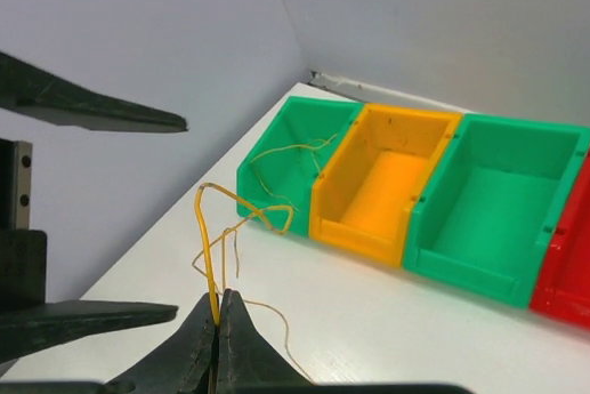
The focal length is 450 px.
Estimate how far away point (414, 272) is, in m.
0.475
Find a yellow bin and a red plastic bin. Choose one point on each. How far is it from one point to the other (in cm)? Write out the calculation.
Yellow bin: at (366, 191), depth ≈ 58.6 cm
Red plastic bin: at (567, 296), depth ≈ 38.5 cm
Gap across the image ≈ 16.3 cm
Depth gap = 58.6 - 38.5 = 20.1 cm
Straight-line distance = sqrt(gap across the image^2 + depth gap^2) = sqrt(16.3^2 + 20.1^2) = 25.9 cm
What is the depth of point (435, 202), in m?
0.471
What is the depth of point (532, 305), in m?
0.404
